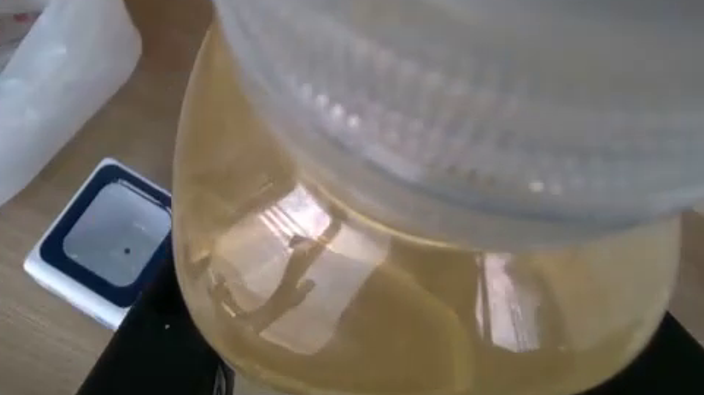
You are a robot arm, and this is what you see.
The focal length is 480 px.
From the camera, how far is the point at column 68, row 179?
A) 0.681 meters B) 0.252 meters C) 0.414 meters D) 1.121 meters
C

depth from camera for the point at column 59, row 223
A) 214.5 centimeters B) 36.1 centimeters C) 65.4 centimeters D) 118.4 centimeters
B

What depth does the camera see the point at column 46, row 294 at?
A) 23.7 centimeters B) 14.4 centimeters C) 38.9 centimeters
C

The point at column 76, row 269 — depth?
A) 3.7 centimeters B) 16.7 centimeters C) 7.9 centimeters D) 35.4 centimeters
D

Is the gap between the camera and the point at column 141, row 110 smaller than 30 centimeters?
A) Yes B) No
B

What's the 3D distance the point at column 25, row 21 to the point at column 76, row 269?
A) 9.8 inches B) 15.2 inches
A

